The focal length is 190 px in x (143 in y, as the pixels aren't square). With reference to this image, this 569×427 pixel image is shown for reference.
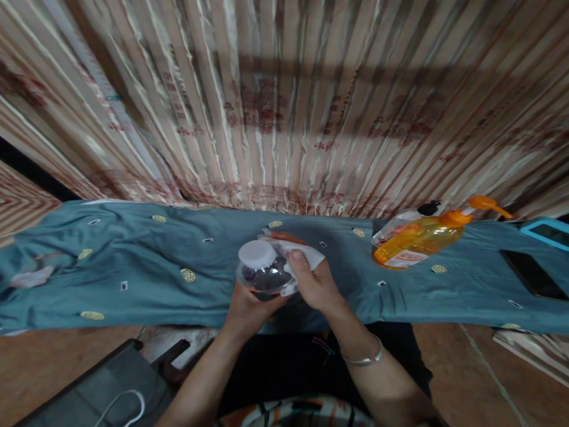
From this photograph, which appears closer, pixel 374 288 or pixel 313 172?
pixel 374 288

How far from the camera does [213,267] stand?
42.9 cm

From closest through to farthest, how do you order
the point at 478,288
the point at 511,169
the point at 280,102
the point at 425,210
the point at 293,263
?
the point at 293,263 < the point at 425,210 < the point at 478,288 < the point at 280,102 < the point at 511,169

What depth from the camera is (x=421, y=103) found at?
2.134 ft

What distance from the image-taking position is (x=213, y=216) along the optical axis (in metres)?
0.55

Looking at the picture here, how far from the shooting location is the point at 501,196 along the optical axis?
37.59 inches

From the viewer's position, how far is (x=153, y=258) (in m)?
0.44

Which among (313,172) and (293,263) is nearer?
(293,263)

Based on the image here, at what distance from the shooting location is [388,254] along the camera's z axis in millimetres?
424

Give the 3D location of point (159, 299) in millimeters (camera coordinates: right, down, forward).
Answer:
(-240, 221, 371)

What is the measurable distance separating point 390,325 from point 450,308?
139mm

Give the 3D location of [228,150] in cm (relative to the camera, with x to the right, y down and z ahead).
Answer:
(-25.5, -38.6, 90.2)

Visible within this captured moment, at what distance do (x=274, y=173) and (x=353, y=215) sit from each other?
0.54 m

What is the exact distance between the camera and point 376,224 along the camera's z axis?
0.57 metres

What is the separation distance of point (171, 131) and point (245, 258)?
2.880ft

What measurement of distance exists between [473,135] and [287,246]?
102.6 centimetres

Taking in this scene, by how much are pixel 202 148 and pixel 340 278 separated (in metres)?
0.89

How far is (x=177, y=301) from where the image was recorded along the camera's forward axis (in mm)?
370

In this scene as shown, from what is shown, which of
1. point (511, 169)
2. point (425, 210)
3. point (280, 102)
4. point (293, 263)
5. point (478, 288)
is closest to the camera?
point (293, 263)

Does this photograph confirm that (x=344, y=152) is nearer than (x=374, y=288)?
No

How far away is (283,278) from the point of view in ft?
0.81

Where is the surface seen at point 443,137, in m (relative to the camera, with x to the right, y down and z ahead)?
(0.643, -0.404, 0.752)

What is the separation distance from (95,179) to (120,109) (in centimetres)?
48.5
